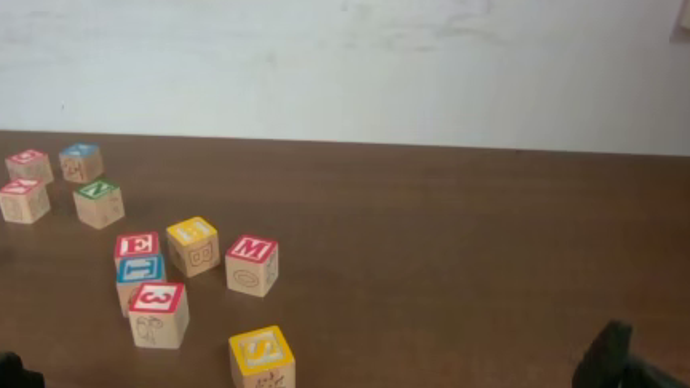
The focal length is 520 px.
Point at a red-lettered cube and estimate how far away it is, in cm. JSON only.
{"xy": [251, 257], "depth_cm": 37.0}
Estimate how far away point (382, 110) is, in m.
0.603
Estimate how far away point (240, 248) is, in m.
0.380
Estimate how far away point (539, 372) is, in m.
0.315
